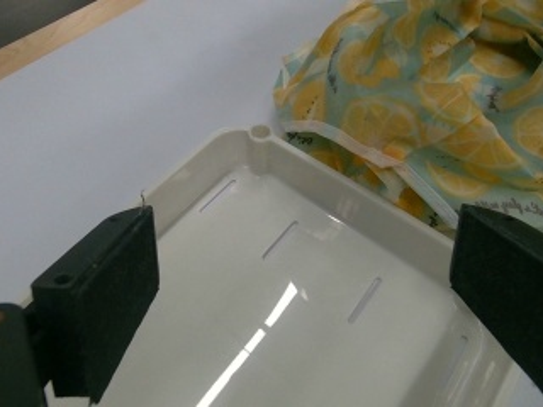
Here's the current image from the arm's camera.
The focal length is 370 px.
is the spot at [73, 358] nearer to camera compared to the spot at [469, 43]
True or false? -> true
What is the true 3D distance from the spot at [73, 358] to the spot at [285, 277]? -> roughly 6.6 inches
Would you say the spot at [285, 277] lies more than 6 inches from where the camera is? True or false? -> true
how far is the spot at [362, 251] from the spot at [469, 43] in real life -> 9.3 inches
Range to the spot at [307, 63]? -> It's 9.8 inches away.
